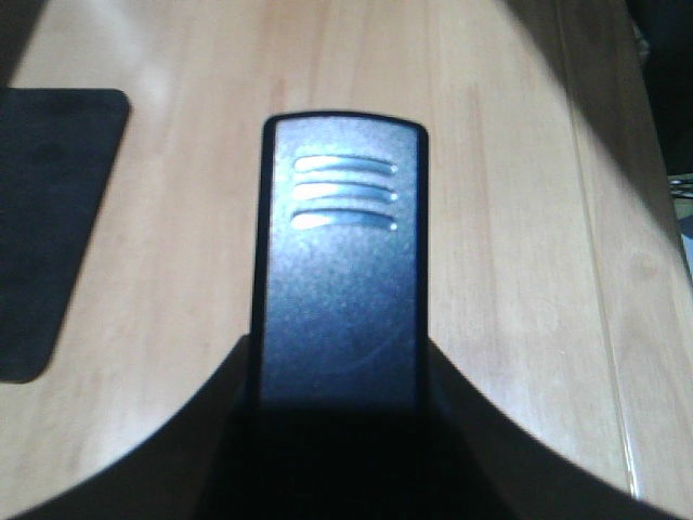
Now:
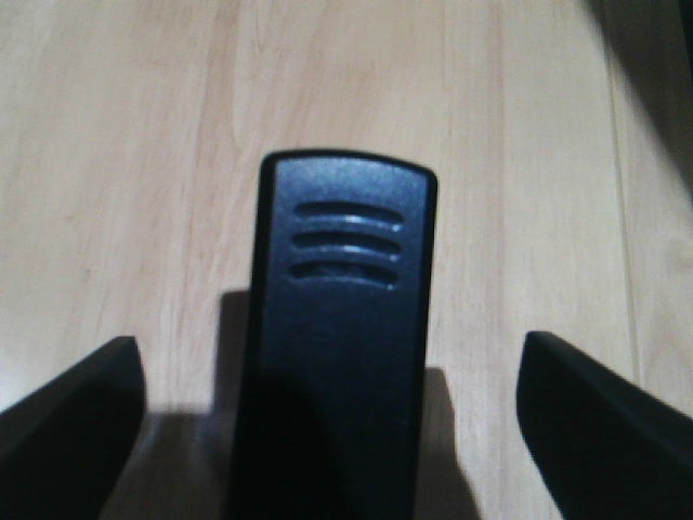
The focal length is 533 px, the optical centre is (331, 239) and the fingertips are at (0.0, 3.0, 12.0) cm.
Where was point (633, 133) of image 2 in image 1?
[597, 173]
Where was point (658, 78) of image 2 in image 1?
[616, 120]
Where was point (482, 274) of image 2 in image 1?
[480, 306]
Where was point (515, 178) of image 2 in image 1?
[500, 227]
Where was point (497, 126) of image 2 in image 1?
[482, 188]
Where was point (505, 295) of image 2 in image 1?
[499, 319]
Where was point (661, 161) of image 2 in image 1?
[622, 190]
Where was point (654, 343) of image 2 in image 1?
[624, 340]
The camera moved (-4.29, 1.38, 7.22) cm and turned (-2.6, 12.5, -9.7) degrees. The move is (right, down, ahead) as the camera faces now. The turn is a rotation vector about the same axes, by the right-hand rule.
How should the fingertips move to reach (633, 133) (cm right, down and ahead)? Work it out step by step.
In image 1: (597, 173)
Lens distortion: small
Without the rotation = (597, 173) rotated by (2.6, -12.5, 9.7) degrees = (474, 188)
Parallax in x = 474 - 633 = -159 px
Pixels from centre = 474 - 331 = 143 px
Depth = (focal length * move right - pixels from centre * move ahead) / parallax = (533 * (-4.29) - 143 * 7.22) / (-159) = (-2286.57 - 1032.46) / (-159) = -3319.03 / (-159) = 20.9 cm
Right of the camera = (x - centre x) * depth / focal length = (633 - 331) * 20.9 / 533 = 11.8 cm
Down from the camera = (y - centre y) * depth / focal length = (133 - 239) * 20.9 / 533 = -4.2 cm
From the fingertips = (right, down, depth) - fingertips = (11.8, -4.2, 20.9) - (0.0, 3.0, 12.0) = (11.8, -7.2, 8.9) cm
If I closed now, would that point be between the fingertips? no
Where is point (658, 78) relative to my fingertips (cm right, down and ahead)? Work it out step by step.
In image 1: (616, 120)
Lens distortion: small
Without the rotation = (616, 120) rotated by (2.6, -12.5, 9.7) degrees = (498, 143)
Parallax in x = 498 - 658 = -160 px
Pixels from centre = 498 - 331 = 167 px
Depth = (focal length * move right - pixels from centre * move ahead) / parallax = (533 * (-4.29) - 167 * 7.22) / (-160) = (-2286.57 - 1205.74) / (-160) = -3492.31 / (-160) = 21.8 cm
Right of the camera = (x - centre x) * depth / focal length = (658 - 331) * 21.8 / 533 = 13.4 cm
Down from the camera = (y - centre y) * depth / focal length = (78 - 239) * 21.8 / 533 = -6.6 cm
From the fingertips = (right, down, depth) - fingertips = (13.4, -6.6, 21.8) - (0.0, 3.0, 12.0) = (13.4, -9.6, 9.8) cm
If I closed now, would that point be between the fingertips? no
